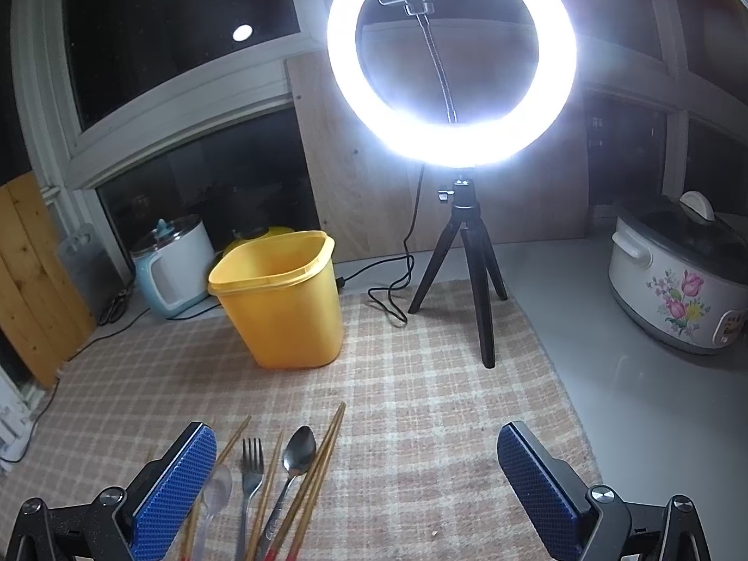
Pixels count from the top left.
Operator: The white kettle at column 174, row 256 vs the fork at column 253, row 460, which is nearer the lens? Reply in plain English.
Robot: In this photo, of the white kettle at column 174, row 256 and the fork at column 253, row 460, the one closer to the camera is the fork.
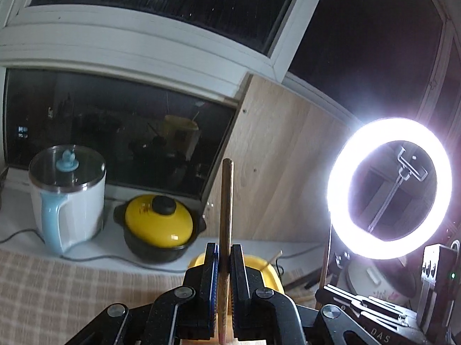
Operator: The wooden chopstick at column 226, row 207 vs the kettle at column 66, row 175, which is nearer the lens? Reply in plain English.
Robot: In this photo, of the wooden chopstick at column 226, row 207 and the kettle at column 66, row 175, the one closer to the camera is the wooden chopstick.
